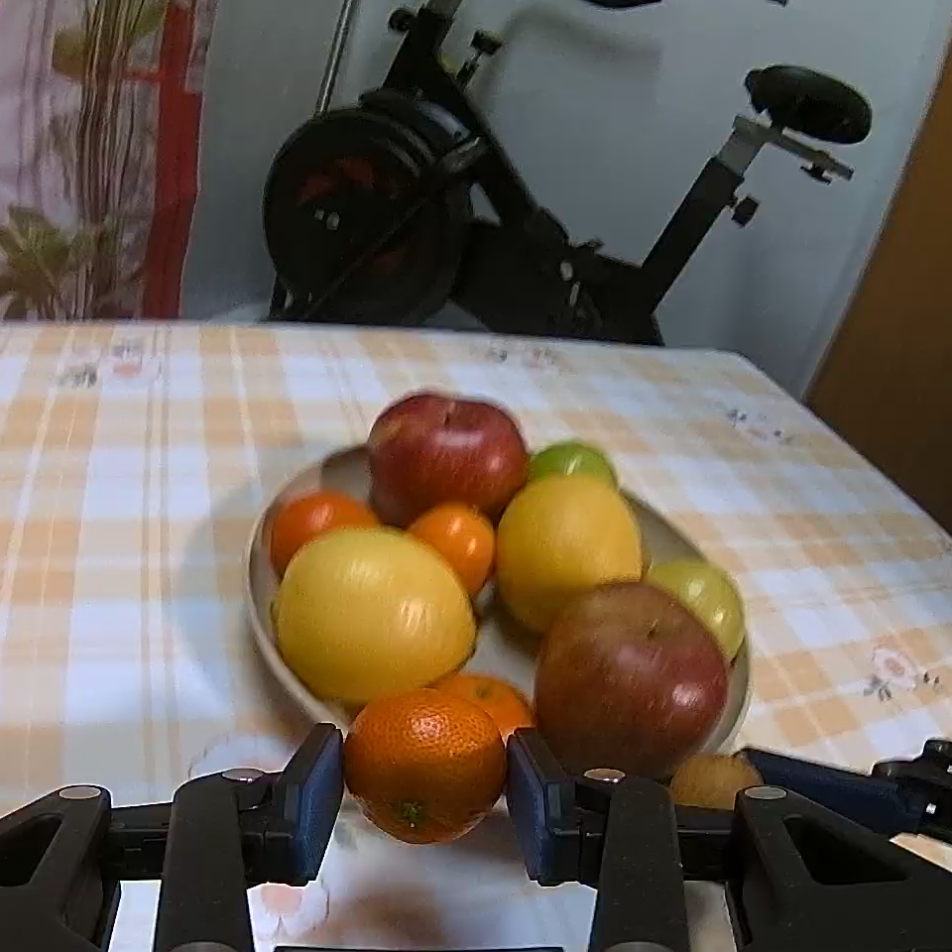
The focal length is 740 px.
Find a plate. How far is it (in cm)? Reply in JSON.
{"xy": [504, 650], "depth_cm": 27.4}
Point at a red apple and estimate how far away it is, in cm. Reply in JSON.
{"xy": [437, 448], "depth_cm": 27.4}
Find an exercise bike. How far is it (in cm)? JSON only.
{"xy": [372, 229], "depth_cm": 128.3}
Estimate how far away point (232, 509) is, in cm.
31.1
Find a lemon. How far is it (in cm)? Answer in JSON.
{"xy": [372, 609], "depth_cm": 21.5}
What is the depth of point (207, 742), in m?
0.22
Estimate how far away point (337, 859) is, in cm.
20.2
